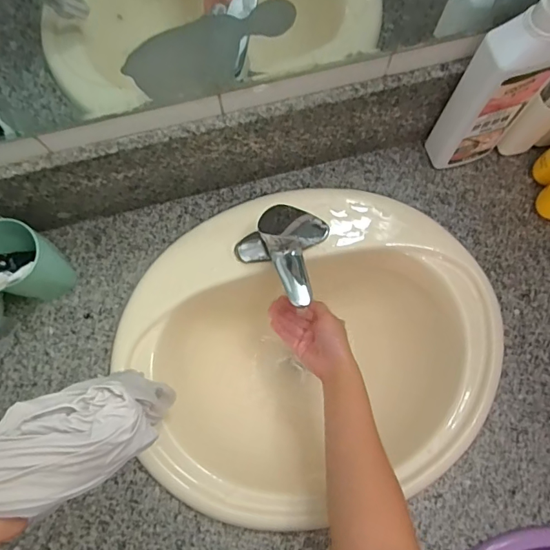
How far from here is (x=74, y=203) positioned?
0.594 m

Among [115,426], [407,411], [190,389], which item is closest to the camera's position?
[115,426]

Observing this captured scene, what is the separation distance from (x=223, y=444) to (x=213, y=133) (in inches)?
18.12

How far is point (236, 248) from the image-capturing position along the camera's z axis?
61.5cm

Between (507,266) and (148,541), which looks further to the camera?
(507,266)

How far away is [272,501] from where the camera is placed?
52.7cm

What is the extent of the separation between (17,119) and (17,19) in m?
0.189

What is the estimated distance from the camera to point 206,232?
634 millimetres

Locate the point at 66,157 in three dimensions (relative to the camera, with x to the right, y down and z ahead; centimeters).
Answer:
(-23.7, -13.3, 51.0)

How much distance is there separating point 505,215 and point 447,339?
0.709ft

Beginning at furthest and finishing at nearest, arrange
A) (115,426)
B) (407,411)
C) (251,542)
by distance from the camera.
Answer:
(407,411) → (251,542) → (115,426)

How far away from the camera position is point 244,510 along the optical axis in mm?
532

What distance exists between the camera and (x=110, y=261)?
63.7 cm

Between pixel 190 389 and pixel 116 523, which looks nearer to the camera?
pixel 116 523

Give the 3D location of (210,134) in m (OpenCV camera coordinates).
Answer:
(-0.076, -0.166, 0.526)

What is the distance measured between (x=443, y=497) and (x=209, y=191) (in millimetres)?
541

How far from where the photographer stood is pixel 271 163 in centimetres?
63.1

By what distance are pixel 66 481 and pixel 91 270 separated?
392mm

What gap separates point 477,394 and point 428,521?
18.1cm

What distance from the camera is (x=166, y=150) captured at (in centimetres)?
53.3

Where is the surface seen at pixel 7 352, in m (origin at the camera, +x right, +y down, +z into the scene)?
(-0.371, 0.109, 0.606)

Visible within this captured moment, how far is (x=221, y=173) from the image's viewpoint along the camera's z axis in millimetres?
621

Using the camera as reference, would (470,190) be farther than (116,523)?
Yes
